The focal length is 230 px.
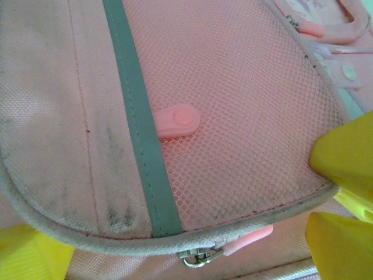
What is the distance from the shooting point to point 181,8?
12.8cm

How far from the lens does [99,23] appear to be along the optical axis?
0.111 m

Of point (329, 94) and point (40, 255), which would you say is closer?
point (40, 255)

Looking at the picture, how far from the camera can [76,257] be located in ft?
0.335

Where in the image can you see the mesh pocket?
(233, 99)

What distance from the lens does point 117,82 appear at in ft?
0.323

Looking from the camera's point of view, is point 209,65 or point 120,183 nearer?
point 120,183

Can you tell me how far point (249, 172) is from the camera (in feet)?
0.297

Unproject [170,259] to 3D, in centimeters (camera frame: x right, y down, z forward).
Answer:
(-0.8, 6.0, 11.2)

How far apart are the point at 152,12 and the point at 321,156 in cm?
10.9

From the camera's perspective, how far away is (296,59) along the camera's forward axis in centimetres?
12.1

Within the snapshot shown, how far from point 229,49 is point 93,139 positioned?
81 mm

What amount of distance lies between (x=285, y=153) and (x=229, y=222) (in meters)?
0.039

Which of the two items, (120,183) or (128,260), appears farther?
(128,260)

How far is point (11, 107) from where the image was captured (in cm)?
8.6

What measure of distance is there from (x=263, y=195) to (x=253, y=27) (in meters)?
0.096

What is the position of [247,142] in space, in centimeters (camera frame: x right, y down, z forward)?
(2.5, 0.2, 9.6)

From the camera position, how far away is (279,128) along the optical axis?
0.333 feet
